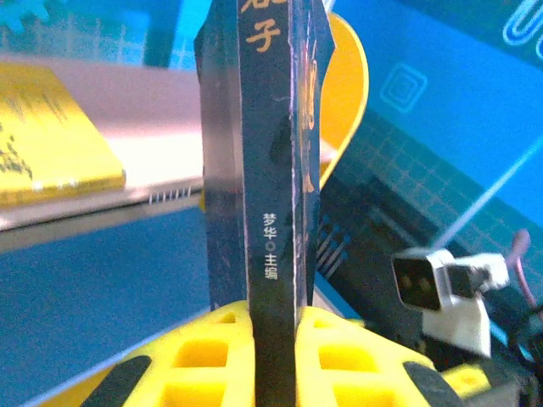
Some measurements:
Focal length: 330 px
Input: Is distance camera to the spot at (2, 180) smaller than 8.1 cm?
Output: No.
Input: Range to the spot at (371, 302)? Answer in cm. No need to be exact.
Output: 79 cm.
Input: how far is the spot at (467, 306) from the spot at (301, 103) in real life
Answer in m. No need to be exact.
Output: 0.22 m.
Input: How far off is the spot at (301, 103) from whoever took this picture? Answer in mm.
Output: 77 mm.
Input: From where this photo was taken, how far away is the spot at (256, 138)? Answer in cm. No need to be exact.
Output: 7 cm.
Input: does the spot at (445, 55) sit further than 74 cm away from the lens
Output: No.
